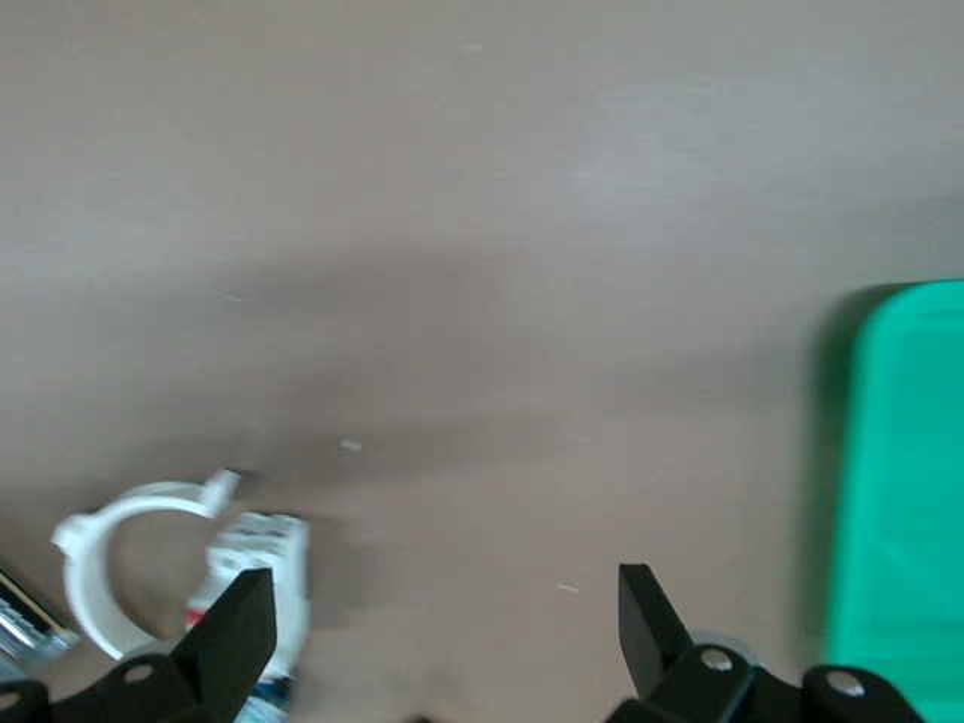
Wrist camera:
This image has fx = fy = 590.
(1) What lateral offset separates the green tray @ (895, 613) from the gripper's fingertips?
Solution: 26.7 cm right
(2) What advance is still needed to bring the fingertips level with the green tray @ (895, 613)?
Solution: 18.0 cm
